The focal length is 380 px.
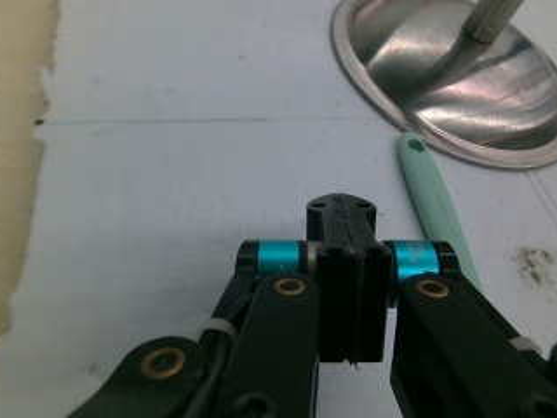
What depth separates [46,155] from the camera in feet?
0.448

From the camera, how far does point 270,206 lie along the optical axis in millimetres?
141

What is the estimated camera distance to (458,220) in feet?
0.502

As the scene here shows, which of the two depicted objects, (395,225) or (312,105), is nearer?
(395,225)

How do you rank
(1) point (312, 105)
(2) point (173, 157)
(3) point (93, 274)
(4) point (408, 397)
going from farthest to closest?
1. (1) point (312, 105)
2. (2) point (173, 157)
3. (3) point (93, 274)
4. (4) point (408, 397)

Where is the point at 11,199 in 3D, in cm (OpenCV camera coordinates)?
(-8.7, -0.3, 12.7)

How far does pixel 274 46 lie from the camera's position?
7.48 inches

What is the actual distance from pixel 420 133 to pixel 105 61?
0.467 feet

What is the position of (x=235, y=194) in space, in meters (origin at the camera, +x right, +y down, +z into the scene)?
(-0.016, -0.005, 0.141)

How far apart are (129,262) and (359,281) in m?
0.078

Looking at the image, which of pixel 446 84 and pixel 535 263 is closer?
pixel 535 263

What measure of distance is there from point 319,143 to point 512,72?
0.128 meters

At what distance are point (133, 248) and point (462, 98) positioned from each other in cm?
16.5

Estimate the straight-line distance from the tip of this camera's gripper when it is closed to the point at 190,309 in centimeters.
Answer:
4.9

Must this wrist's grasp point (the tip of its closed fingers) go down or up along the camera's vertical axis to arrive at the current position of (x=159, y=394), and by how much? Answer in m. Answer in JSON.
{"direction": "down", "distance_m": 0.017}

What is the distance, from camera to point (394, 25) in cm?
20.3

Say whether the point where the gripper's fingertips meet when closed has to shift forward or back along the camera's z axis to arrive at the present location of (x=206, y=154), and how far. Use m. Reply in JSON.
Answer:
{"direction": "forward", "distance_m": 0.036}

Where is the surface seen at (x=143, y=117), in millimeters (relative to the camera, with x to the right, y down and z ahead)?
(-53, -36, 153)

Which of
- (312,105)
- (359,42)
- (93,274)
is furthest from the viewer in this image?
(359,42)

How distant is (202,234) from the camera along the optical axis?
13.1 cm

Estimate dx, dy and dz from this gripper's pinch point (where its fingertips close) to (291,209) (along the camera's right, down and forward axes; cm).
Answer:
(-1.1, -0.7, 2.9)

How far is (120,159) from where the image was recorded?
0.141 m

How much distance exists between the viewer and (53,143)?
0.140 metres

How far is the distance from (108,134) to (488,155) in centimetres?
16.5

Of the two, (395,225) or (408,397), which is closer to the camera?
(408,397)

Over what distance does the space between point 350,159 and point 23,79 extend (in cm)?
13.4

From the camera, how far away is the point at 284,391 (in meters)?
0.048
